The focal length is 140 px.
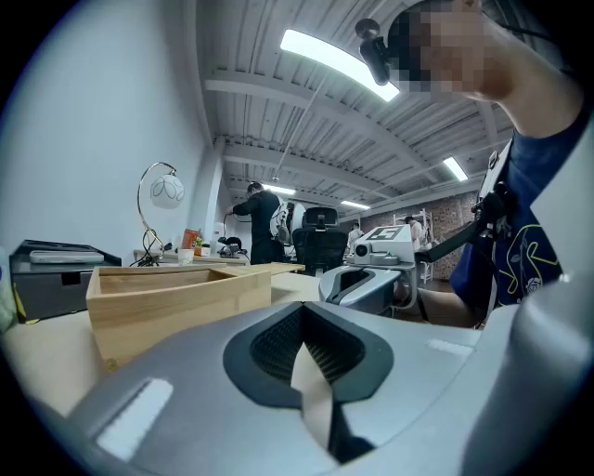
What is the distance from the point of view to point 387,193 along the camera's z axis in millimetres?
3558

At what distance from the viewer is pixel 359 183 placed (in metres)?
3.201

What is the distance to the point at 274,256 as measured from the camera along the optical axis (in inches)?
51.49

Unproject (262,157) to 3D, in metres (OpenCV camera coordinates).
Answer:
(-0.692, -1.561, 2.484)

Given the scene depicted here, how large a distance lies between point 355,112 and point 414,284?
2.374 metres

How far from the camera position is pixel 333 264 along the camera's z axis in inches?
46.68

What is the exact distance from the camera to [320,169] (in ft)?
9.488

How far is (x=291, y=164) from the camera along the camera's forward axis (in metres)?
2.698

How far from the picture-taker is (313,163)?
2838 millimetres

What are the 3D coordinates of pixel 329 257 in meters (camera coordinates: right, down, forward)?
(0.269, 0.170, 1.177)

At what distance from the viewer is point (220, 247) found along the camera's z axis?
126.0 centimetres

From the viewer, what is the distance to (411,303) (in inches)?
5.35

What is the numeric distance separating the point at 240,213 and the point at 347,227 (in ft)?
15.032

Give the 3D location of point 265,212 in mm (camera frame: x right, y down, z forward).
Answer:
(-291, -229, 1259)
